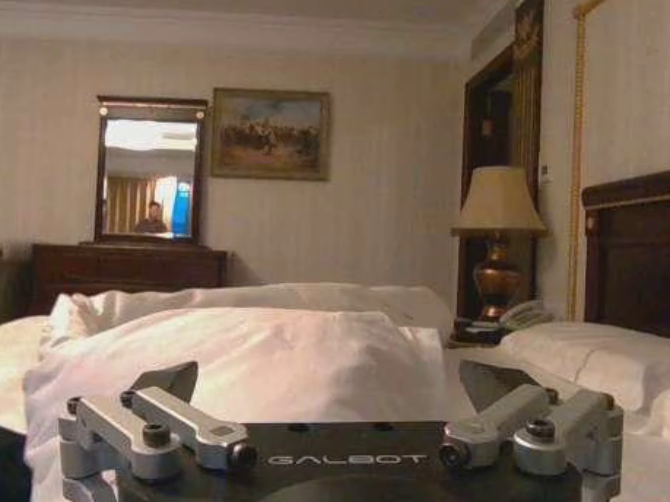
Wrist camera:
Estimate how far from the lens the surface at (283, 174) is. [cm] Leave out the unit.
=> 369.6
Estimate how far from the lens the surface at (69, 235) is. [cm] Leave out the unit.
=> 355.3
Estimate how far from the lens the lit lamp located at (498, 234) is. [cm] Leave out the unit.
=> 251.7
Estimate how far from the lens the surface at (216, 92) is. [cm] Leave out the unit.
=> 364.6
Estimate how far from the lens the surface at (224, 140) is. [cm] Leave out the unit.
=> 365.5
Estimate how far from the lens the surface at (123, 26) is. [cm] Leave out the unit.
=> 358.1
